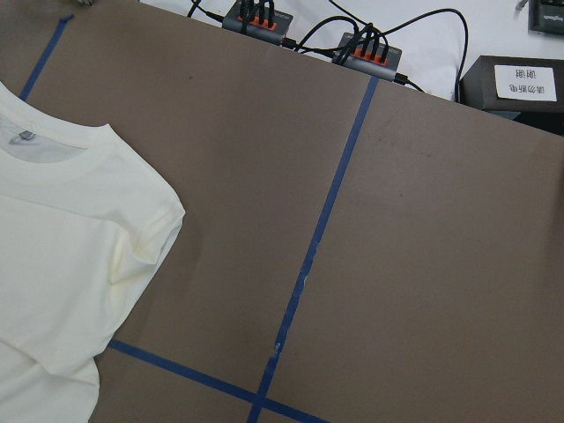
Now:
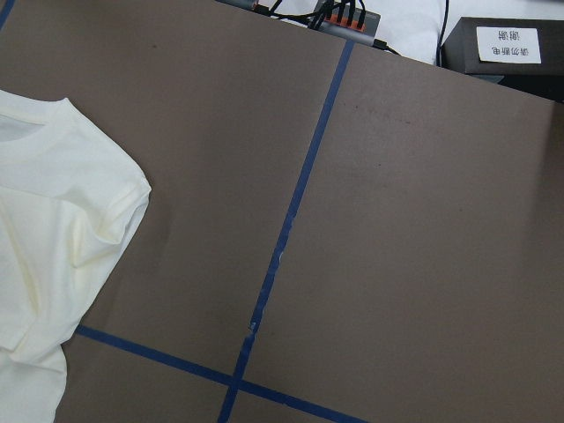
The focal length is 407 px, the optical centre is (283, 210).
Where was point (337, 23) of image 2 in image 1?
[361, 57]
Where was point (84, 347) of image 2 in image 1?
[116, 361]
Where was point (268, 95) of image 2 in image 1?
[296, 126]
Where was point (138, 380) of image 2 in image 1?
[167, 394]
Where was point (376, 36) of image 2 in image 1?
[398, 70]
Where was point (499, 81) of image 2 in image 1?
[515, 117]
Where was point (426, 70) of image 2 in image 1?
[445, 106]
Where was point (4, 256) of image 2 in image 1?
[45, 272]
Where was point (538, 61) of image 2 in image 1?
[554, 99]
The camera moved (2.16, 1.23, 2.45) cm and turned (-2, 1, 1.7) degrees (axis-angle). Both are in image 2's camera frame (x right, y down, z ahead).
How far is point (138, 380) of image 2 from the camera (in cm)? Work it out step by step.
In image 1: (167, 394)
Lens distortion: small
Without the rotation = (167, 394) rotated by (2, -1, -1.7) degrees = (166, 381)
Disparity in x = 166 - 138 = 28 px
Pixels from centre = 166 - 283 = -117 px
Depth = (focal length * move right - pixels from centre * move ahead) / disparity = (407 * 2.16 - (-117) * 2.45) / 28 = (879.12 - (-286.65)) / 28 = 1165.77 / 28 = 41.6 cm
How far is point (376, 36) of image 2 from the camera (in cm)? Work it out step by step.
In image 1: (398, 70)
Lens distortion: small
Without the rotation = (398, 70) rotated by (2, -1, -1.7) degrees = (387, 51)
Disparity in y = 51 - 36 = 15 px
Pixels from centre = 51 - 210 = -159 px
Depth = (focal length * move down - pixels from centre * move ahead) / disparity = (407 * 1.23 - (-159) * 2.45) / 15 = (500.61 - (-389.55)) / 15 = 890.16 / 15 = 59.3 cm
